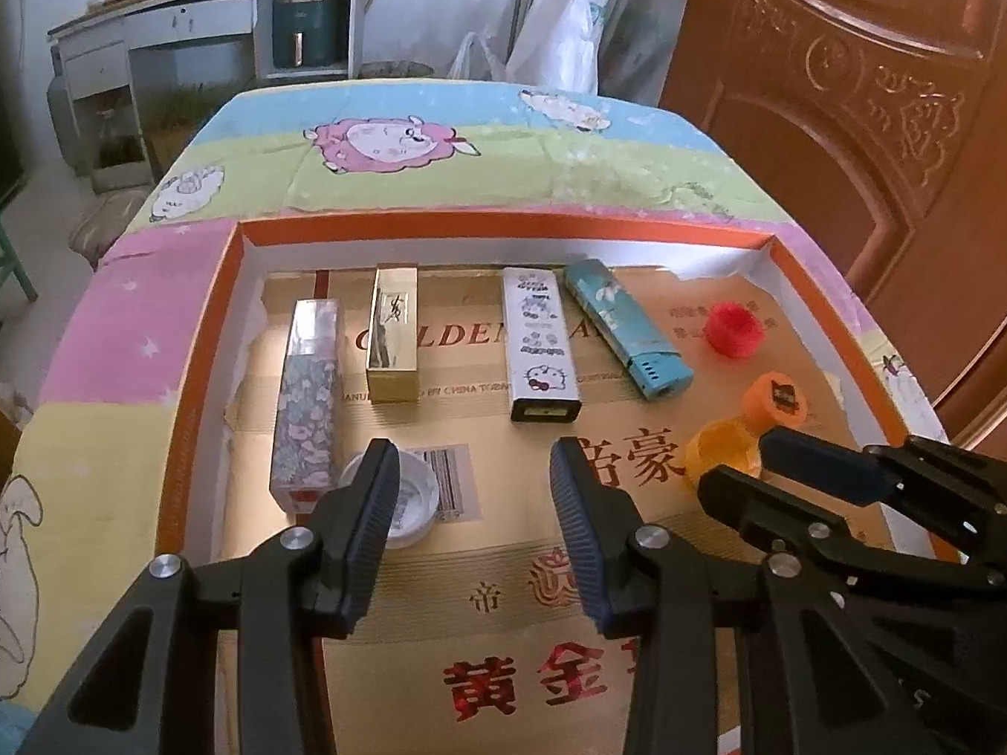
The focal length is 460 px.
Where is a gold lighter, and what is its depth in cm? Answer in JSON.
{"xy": [393, 381], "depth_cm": 15.7}
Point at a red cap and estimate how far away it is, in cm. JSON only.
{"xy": [736, 334], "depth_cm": 19.5}
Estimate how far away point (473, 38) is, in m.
1.016
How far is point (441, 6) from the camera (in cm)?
150.0
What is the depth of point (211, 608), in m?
0.062
